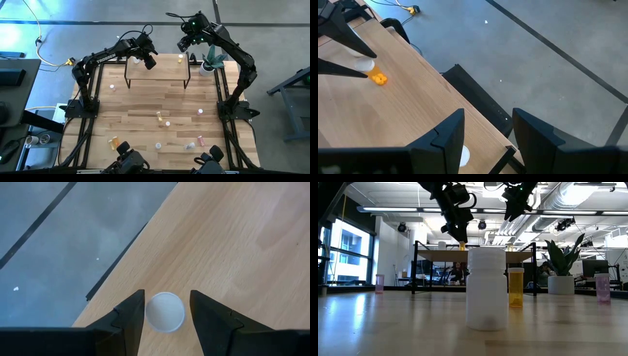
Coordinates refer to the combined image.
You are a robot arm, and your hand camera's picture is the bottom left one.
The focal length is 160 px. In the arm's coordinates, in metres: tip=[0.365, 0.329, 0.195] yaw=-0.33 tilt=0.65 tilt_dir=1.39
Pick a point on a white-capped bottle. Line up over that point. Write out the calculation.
White-capped bottle: pixel (165, 312)
Spot straight below the gripper: (170, 297)
Offset right in the image ~ -0.003 m
Offset up in the image ~ -0.010 m
Image right, in the arm's axes = (cos(yaw), sin(yaw)) = (cos(-0.33), sin(-0.33)) = (0.946, -0.324)
Image up, in the arm's axes = (-sin(yaw), cos(yaw)) = (0.324, 0.946)
Move = offset right * image right + offset up * image up = -0.003 * (0.946, -0.324) + (-0.010) * (0.324, 0.946) = (-0.006, -0.008) m
Goal = tip + move = (0.365, 0.329) + (-0.006, -0.008) = (0.359, 0.321) m
Distance to move = sqrt((-0.006)**2 + (-0.008)**2) = 0.010 m
Lined up before the move (within 0.02 m)? 0.010 < 0.02, so yes
